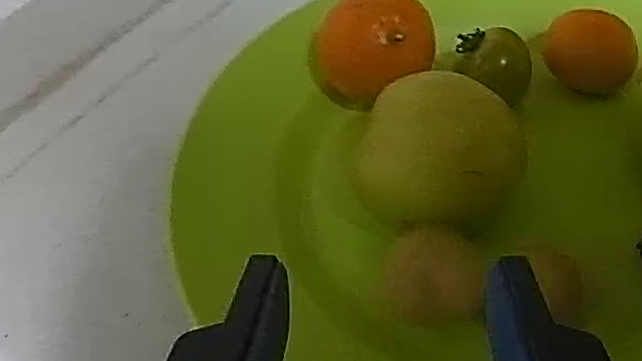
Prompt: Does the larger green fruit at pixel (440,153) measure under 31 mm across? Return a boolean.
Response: false

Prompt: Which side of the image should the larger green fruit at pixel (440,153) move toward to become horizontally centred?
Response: left

